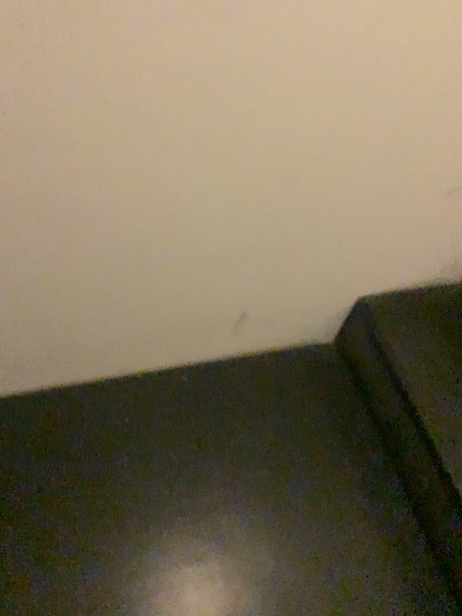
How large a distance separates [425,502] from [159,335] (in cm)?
61

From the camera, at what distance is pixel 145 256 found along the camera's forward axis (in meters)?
1.02

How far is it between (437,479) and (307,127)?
71cm

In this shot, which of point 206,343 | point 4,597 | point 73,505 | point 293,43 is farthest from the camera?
point 206,343

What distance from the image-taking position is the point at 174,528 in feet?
3.80

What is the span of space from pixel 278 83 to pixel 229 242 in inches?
12.5

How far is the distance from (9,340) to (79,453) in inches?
10.9

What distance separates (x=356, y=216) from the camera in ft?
3.60

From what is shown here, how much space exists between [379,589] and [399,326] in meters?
0.53

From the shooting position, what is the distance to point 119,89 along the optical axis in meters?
0.73

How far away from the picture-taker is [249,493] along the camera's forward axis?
1.22 m

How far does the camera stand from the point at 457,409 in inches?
47.2

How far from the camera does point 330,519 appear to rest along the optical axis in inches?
48.2

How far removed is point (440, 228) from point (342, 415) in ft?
1.52

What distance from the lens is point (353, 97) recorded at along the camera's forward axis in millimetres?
858

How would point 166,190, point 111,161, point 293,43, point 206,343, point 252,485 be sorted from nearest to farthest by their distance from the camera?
point 293,43, point 111,161, point 166,190, point 252,485, point 206,343

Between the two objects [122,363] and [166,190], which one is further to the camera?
[122,363]

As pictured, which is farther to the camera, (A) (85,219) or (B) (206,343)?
(B) (206,343)

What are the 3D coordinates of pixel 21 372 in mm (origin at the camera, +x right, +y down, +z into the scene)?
(-414, 127, 1192)

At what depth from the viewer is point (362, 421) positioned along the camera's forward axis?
137cm

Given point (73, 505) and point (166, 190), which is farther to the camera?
point (73, 505)

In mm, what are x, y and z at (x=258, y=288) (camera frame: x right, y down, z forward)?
(54, -38, 1195)

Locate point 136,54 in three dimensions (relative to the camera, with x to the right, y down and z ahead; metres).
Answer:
(-0.11, -0.30, 0.70)
